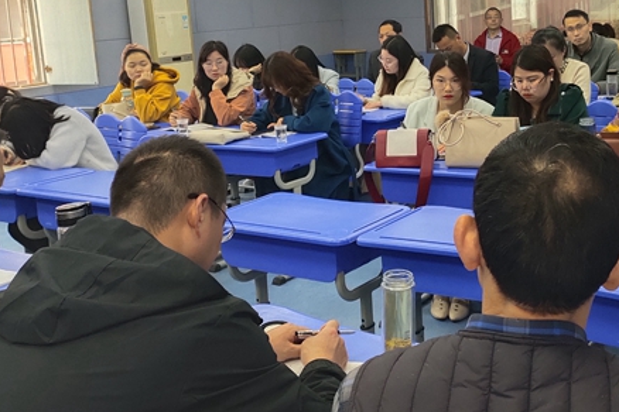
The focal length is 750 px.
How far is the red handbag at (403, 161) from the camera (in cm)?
298.2
